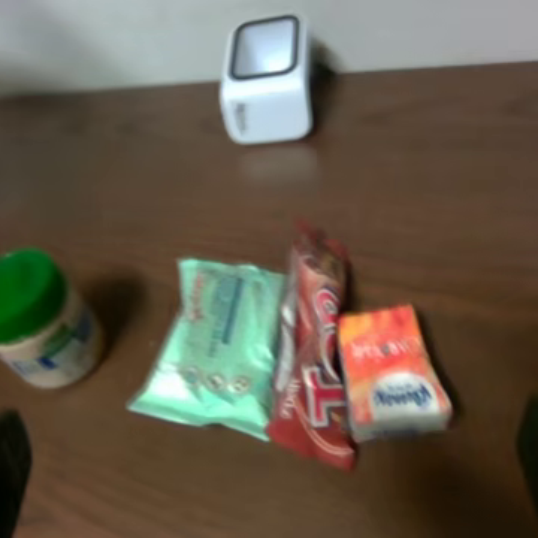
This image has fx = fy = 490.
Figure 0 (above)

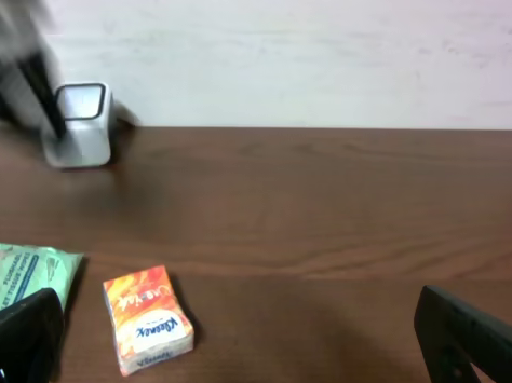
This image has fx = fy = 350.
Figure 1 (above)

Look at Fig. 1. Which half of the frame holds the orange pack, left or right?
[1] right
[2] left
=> 2
